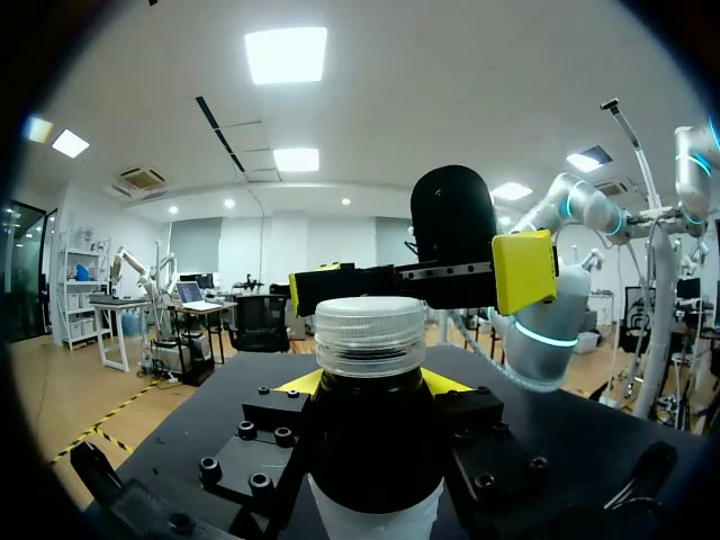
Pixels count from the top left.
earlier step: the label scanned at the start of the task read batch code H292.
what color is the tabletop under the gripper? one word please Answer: black
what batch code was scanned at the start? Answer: the batch code was H292.
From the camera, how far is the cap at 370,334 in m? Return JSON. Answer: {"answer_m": 0.079}
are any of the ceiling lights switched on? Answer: yes, several ceiling lights are on.
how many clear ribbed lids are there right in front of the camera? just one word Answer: one
